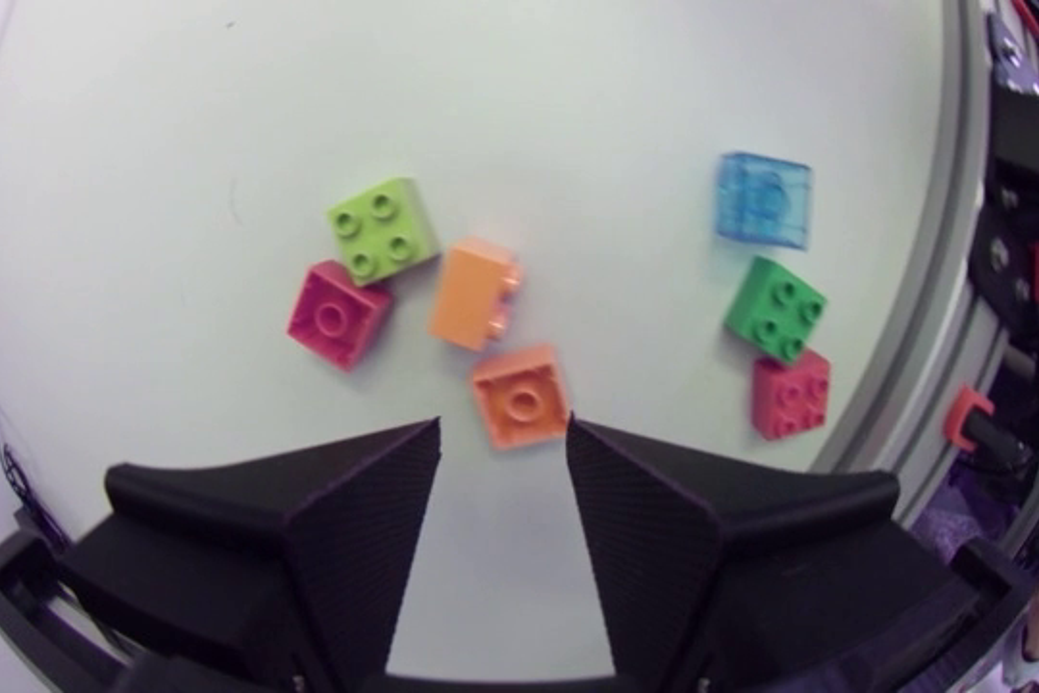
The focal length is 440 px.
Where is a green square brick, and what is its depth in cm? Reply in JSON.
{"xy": [778, 305], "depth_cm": 14.0}
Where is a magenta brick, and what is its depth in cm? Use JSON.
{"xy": [341, 308], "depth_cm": 15.6}
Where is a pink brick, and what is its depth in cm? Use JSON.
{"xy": [791, 385], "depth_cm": 14.4}
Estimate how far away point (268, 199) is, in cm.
17.1
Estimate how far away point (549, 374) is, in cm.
15.5
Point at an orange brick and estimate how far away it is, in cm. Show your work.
Position in the image: (516, 382)
Opposite edges: (479, 408), (563, 387)
Size in the image = √((563 - 479)² + (408 - 387)²) = 87 px
Actual size ≈ 3.2 cm
Depth = focal length × actual size / size in the image = 440 × 3.2 / 87 = 16.2 cm
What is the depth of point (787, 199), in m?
0.128
